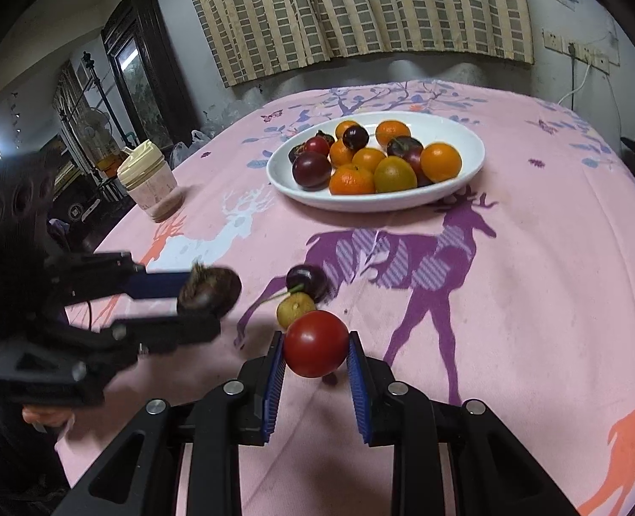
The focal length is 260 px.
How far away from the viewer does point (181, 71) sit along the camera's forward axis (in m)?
1.18

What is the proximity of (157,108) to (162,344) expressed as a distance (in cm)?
175.7

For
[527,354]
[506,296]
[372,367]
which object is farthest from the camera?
[506,296]

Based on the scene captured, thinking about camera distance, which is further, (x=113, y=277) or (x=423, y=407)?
(x=113, y=277)

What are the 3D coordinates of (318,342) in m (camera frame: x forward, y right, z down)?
(0.103, 0.000, 0.034)

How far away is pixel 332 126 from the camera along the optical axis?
367 mm

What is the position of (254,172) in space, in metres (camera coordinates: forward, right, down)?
(0.372, -0.094, -0.129)

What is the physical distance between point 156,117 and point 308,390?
1.83m

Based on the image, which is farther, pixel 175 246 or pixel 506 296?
pixel 175 246

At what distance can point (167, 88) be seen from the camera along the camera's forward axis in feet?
3.76

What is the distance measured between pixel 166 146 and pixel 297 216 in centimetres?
170.8

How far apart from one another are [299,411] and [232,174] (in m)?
0.36

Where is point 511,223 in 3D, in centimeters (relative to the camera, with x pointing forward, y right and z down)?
(18.2, 16.9, -3.3)

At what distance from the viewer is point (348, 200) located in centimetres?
20.0

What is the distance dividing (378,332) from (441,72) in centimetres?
109.1

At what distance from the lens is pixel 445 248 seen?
186 mm

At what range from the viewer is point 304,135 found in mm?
356

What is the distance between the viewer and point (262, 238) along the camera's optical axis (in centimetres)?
25.4

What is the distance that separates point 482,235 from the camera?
18.3 cm

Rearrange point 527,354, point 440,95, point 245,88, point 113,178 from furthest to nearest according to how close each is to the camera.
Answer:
point 113,178
point 245,88
point 440,95
point 527,354

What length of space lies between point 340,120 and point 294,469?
423 mm

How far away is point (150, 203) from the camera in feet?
1.12

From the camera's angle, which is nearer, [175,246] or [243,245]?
[243,245]
